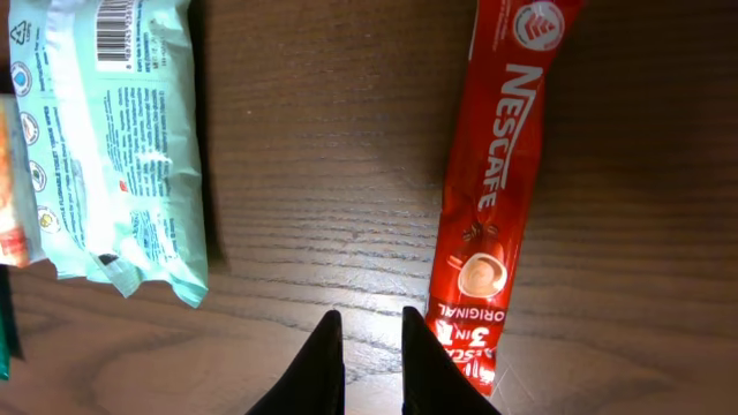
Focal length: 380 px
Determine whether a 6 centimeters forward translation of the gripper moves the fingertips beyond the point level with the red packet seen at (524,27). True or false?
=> True
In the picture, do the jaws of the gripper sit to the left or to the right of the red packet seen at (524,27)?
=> left
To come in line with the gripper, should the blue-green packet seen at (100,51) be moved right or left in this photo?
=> right
